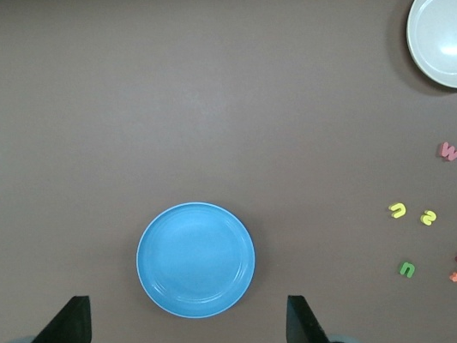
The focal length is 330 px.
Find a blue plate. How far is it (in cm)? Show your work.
Position in the image: (195, 249)
Edges: (136, 260), (254, 260)
Apparent size = 254 - 136 = 118 px
True size ≈ 19.7 cm
Distance = focal length × true size / apparent size = 330 × 19.7 / 118 = 55.1 cm
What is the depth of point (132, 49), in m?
0.554
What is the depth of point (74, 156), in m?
0.561
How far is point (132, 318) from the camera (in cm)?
58.1
